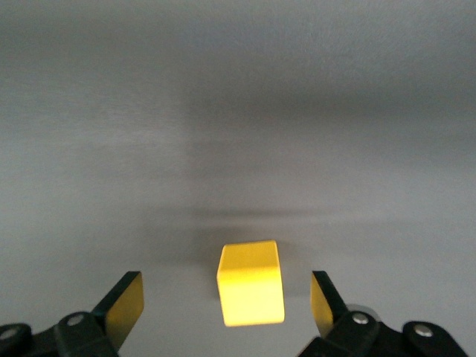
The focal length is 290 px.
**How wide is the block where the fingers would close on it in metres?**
approximately 0.051 metres

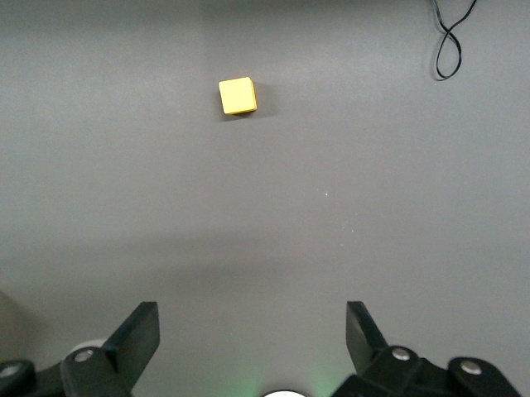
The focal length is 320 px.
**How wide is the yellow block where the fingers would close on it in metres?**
approximately 0.052 metres

